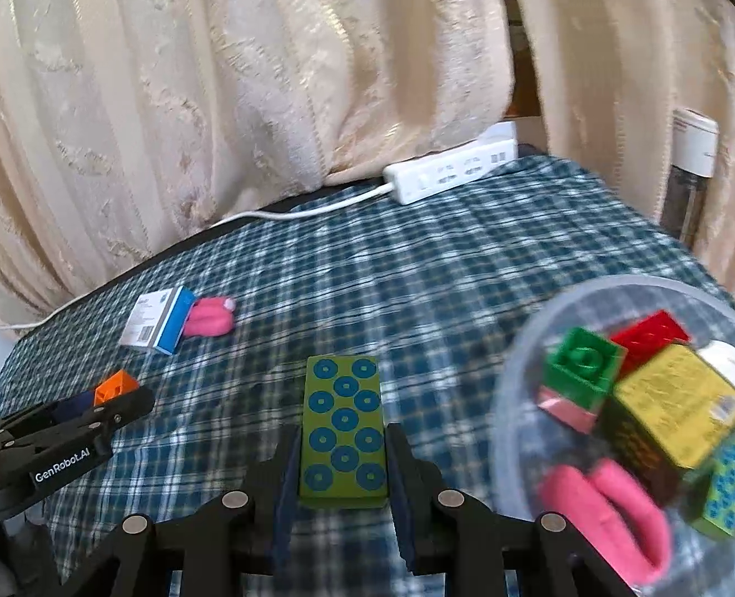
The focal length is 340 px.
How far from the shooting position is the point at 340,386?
12.6 cm

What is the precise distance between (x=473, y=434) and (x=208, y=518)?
145 mm

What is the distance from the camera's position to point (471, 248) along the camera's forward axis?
29.6cm

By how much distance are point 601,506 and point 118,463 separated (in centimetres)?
32.5

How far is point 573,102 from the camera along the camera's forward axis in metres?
0.402

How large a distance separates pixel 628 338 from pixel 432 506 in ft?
0.552

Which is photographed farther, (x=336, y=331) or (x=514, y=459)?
(x=336, y=331)

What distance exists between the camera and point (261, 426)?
8.04 inches

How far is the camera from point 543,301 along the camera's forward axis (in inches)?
8.94

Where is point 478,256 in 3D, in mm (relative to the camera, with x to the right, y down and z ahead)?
(95, -38, 285)

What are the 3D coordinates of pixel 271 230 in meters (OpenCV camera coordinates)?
(-0.125, -0.092, 0.434)

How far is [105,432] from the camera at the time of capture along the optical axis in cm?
12.4

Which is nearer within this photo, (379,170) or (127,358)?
(127,358)

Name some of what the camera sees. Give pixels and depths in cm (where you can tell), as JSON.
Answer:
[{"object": "bottle", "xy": [692, 177]}, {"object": "orange brick", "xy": [115, 386], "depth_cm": 18.1}, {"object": "clear bowl", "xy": [522, 354]}]

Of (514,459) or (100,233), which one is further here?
(100,233)

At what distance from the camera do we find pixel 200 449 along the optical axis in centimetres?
19.8

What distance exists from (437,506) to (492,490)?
0.095 meters

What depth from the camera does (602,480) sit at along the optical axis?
0.111 m
